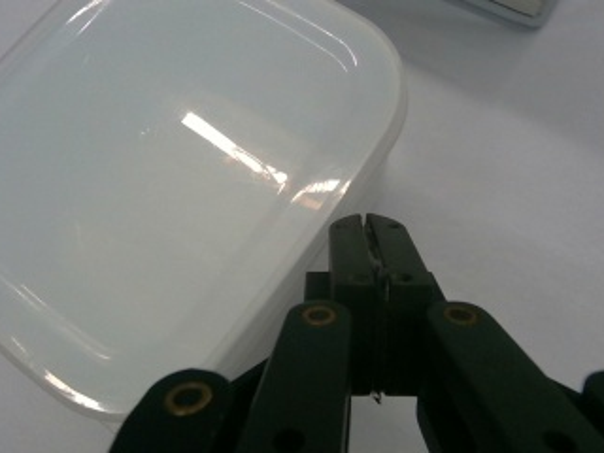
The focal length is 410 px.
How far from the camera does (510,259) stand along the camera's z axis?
0.497ft

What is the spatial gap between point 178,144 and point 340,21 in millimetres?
93

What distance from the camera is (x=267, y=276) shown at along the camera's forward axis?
6.37 inches

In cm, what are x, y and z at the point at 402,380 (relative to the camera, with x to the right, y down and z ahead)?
(1.9, 2.9, 7.7)

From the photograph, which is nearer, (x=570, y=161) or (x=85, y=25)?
(x=570, y=161)

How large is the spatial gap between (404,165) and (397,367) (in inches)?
4.28

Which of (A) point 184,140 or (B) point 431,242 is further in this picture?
(A) point 184,140

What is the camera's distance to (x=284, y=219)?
0.549 feet

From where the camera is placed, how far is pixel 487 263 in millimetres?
152

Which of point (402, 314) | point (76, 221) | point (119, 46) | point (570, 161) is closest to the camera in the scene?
point (402, 314)

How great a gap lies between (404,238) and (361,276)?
0.83 inches

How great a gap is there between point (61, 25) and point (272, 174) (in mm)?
135

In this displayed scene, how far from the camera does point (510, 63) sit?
17.4cm

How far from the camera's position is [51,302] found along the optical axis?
171 mm

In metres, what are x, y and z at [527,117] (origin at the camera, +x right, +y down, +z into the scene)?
(0.095, -0.046, 0.166)

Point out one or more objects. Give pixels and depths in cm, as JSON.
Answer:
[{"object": "container", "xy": [148, 189], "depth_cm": 17.9}]

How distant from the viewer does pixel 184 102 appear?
189mm

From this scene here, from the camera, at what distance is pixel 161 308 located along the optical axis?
0.16m
